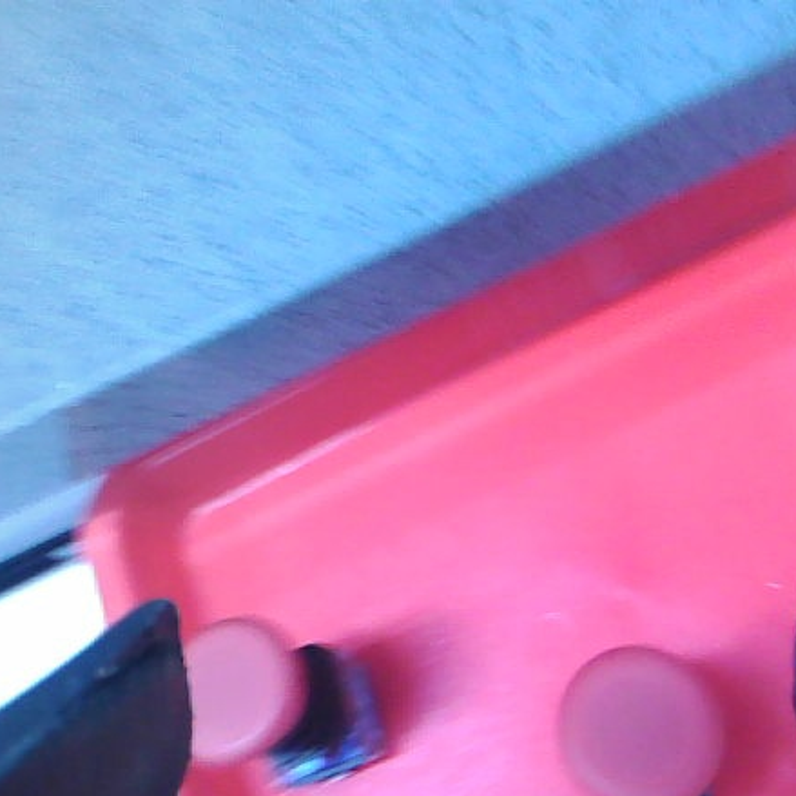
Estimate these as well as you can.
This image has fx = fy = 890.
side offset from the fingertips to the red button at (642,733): 1.3 in right
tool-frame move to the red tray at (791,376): 4.2 in right, 1.1 in down and 8.1 in forward
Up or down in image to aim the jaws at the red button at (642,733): down
